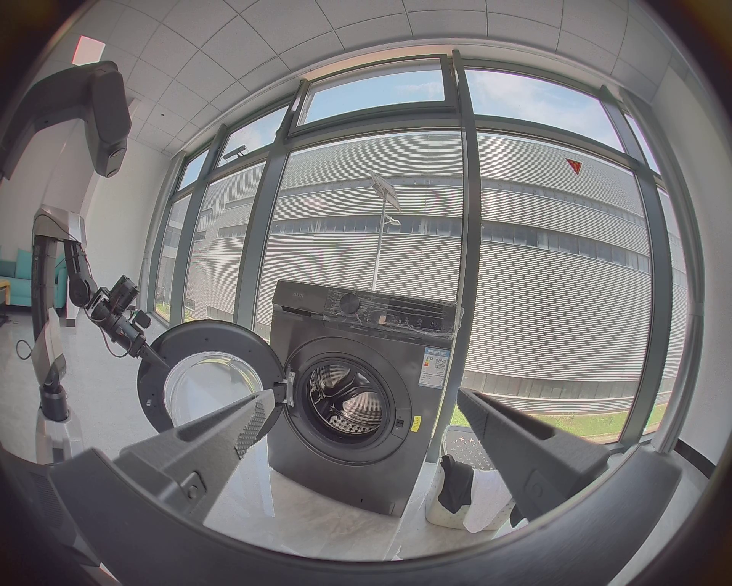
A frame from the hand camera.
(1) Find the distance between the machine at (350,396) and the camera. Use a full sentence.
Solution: The machine at (350,396) appears at a camera distance of 86.5 cm.
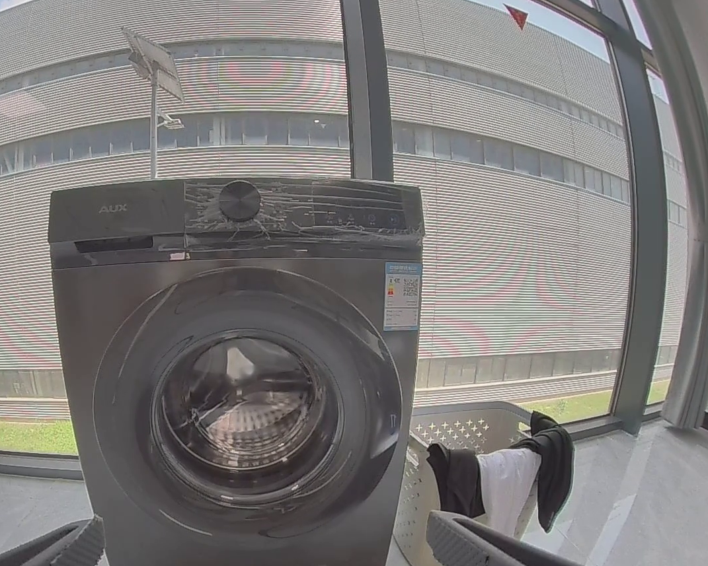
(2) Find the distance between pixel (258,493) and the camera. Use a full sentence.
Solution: Pixel (258,493) appears at a camera distance of 53.2 cm.
